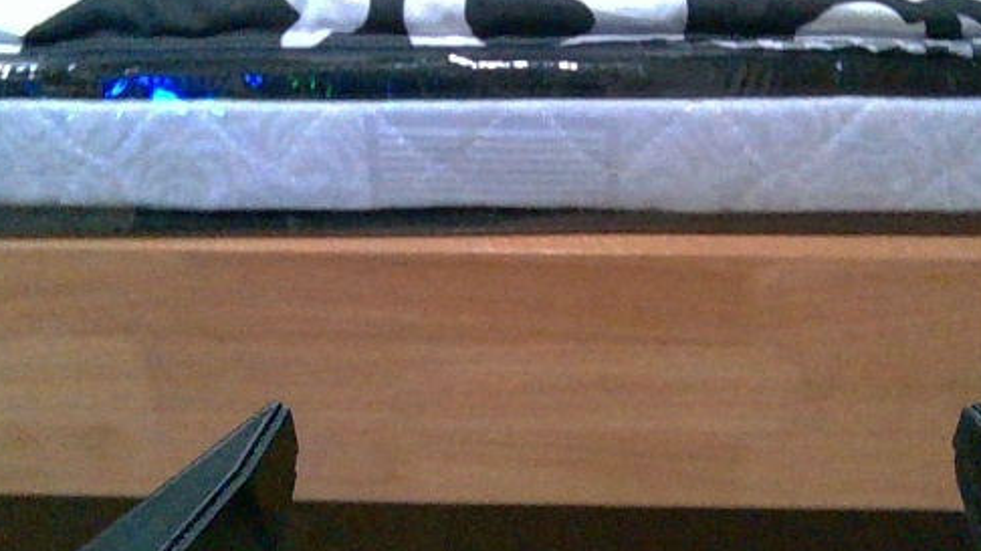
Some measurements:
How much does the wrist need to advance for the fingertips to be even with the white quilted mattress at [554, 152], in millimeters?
253 mm
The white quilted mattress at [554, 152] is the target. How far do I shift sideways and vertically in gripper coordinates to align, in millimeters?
left 8 mm and down 69 mm
